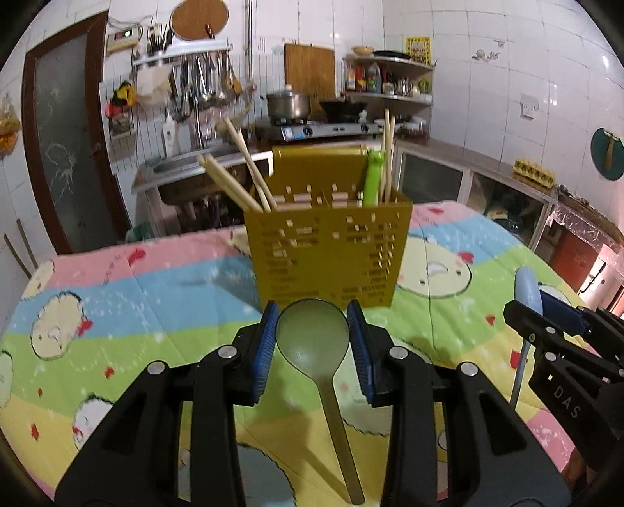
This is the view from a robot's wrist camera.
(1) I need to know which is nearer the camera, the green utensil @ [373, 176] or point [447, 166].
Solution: The green utensil @ [373, 176]
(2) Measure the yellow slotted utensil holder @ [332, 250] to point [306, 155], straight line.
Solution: ~4 inches
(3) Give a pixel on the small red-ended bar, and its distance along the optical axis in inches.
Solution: This image doesn't seem to have a small red-ended bar in it.
